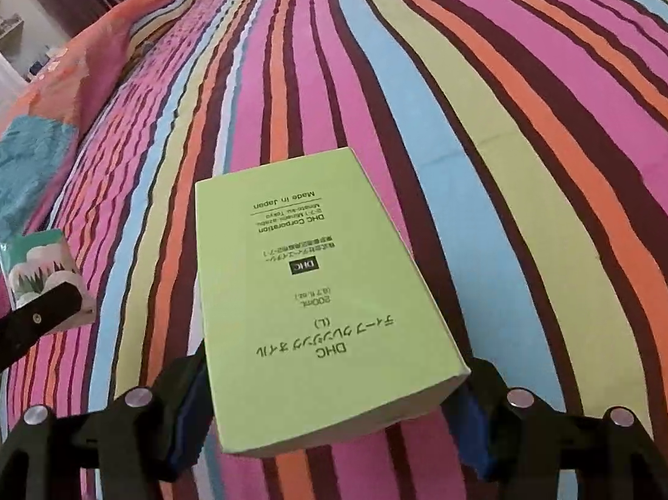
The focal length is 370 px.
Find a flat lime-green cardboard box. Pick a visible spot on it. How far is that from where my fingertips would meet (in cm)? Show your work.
Where the fingertips would meet: pixel (333, 331), depth ≈ 12.9 cm
Flat lime-green cardboard box: pixel (316, 300), depth ≈ 8.6 cm
Ahead = object depth - fingertip depth = 8.6 - 12.9 = -4.3 cm
Right of the fingertips ≈ -0.4 cm
Down from the fingertips ≈ -2.0 cm
Straight-line distance = √(ahead² + right² + down²) = √((-4.3)² + (-0.4)² + (-2.0)²) = 4.8 cm
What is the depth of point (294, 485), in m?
0.140
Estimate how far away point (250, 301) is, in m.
0.087
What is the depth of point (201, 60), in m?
0.502
